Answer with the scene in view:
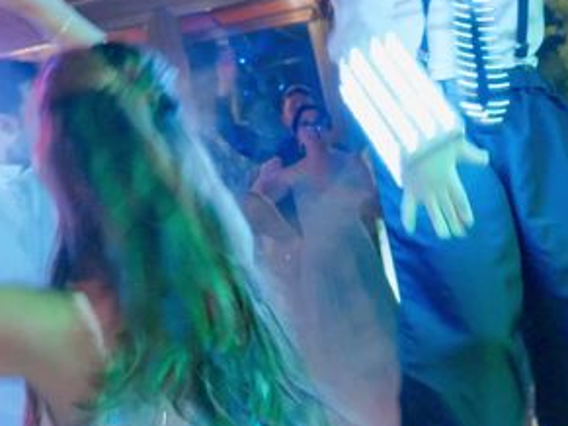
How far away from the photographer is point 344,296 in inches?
148

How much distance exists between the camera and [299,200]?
377cm

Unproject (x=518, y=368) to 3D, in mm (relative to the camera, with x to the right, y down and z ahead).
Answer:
(353, 234, 1892)

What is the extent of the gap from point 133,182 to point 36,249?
1.35 meters

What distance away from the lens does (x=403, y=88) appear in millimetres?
1789

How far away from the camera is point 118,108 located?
146 cm

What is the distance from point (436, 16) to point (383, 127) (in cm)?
21

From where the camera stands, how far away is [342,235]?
12.1 ft

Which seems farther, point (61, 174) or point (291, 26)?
point (291, 26)

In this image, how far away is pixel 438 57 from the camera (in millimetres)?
1894

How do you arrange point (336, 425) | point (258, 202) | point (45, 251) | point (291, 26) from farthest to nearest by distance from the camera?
1. point (291, 26)
2. point (258, 202)
3. point (45, 251)
4. point (336, 425)

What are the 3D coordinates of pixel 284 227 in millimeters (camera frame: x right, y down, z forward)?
(-1, 45, 3735)

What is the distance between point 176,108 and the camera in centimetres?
157

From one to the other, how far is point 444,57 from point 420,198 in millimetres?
253

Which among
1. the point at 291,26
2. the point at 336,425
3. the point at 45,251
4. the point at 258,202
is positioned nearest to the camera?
the point at 336,425

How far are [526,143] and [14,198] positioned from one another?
1.33m

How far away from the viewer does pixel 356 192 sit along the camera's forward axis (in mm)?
3752

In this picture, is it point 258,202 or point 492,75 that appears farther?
point 258,202

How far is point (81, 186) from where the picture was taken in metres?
1.43

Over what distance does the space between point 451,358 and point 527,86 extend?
440mm

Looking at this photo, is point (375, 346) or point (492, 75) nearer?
point (492, 75)

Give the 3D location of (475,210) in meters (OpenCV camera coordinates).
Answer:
(0.28, -0.01, 1.82)

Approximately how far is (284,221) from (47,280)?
7.26 ft
